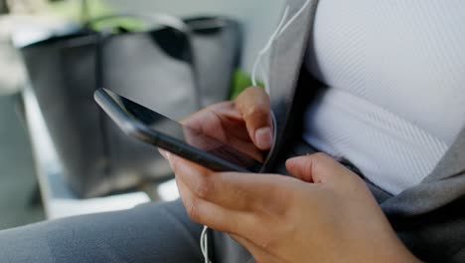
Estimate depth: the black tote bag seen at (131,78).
1002 mm

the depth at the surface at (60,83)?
956 mm

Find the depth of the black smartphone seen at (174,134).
499 mm

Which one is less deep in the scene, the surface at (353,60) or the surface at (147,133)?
The surface at (147,133)

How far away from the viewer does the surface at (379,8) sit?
534 mm

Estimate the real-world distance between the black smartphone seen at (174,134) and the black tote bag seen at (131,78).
520 mm

